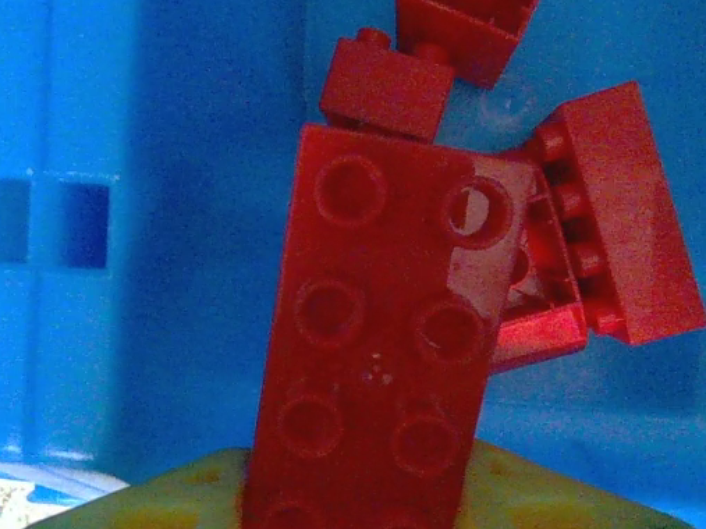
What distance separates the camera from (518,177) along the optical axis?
0.068 m

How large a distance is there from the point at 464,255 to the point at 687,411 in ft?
0.445

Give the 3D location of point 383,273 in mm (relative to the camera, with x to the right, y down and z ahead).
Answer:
(4, 1, 69)

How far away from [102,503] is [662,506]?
128mm

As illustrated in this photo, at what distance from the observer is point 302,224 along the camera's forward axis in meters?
0.068

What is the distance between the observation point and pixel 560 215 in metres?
0.140

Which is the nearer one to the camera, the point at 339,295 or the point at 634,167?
the point at 339,295

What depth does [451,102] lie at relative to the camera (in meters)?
0.166

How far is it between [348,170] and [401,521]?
0.047m

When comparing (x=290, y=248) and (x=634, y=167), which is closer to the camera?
(x=290, y=248)

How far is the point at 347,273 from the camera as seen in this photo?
0.225ft

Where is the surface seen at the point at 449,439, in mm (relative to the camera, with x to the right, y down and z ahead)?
(12, 23, 71)

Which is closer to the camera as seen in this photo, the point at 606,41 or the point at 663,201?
the point at 663,201

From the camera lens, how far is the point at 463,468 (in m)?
0.076

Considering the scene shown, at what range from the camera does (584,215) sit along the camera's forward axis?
0.137m

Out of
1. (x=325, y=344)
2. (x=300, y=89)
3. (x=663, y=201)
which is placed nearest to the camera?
(x=325, y=344)

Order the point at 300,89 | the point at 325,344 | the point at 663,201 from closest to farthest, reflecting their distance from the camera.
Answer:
1. the point at 325,344
2. the point at 663,201
3. the point at 300,89

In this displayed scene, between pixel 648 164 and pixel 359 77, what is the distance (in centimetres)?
7.4

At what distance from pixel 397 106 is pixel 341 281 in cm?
8.5

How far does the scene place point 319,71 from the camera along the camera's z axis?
0.543 feet

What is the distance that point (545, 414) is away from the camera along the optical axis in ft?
0.543

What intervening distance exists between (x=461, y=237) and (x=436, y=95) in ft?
0.269

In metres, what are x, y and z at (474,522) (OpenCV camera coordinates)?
(0.015, 0.031, 0.066)
